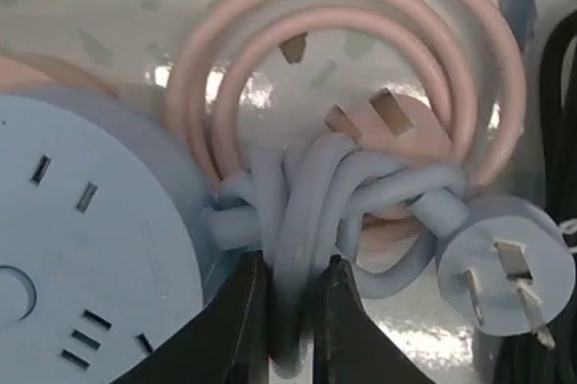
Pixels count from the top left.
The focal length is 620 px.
Q: Putting the plug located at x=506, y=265 and the round blue socket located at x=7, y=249 in a lunchbox without changing their sideways order in the image, on which side does the round blue socket end up: right or left?
A: Left.
Q: If the picture were reflected across its vertical centre line, is the plug then to the left or right of the round blue socket?
A: Left.
